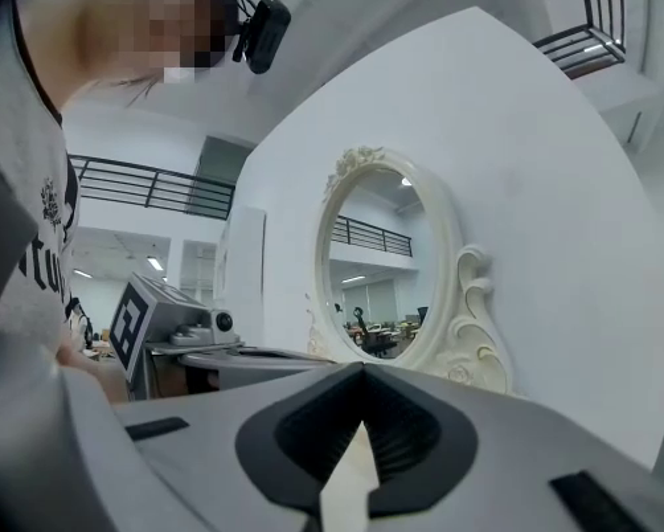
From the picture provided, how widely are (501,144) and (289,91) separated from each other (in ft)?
15.518

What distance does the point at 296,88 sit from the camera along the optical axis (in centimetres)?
330.6

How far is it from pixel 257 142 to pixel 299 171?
140.17 inches

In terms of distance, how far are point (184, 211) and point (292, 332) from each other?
331.9 cm

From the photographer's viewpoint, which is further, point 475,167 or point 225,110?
point 225,110

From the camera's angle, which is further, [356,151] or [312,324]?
[312,324]

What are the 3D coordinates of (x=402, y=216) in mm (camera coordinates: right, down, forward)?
(173, -124, 462)

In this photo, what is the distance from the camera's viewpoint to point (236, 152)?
3545 millimetres

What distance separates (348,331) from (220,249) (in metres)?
1.449

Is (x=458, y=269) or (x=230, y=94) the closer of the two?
(x=458, y=269)

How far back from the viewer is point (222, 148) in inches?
134.21

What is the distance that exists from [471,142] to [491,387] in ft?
1.562

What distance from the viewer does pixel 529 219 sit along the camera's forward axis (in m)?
0.229

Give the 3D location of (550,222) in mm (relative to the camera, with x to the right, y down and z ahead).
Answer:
(345, -69, 199)

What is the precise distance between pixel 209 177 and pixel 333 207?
11.969 ft

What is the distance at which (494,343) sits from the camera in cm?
24.0

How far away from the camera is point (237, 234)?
126.9 cm

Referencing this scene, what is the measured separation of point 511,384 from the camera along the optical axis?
0.703ft

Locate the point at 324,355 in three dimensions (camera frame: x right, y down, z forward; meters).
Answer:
(-0.029, 0.287, 0.620)

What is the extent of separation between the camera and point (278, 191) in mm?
1241

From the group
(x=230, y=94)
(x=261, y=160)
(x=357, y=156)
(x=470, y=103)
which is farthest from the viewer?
(x=230, y=94)

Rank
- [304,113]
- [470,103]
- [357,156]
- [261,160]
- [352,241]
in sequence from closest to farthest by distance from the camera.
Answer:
[470,103]
[357,156]
[352,241]
[304,113]
[261,160]

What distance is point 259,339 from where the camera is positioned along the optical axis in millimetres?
1205
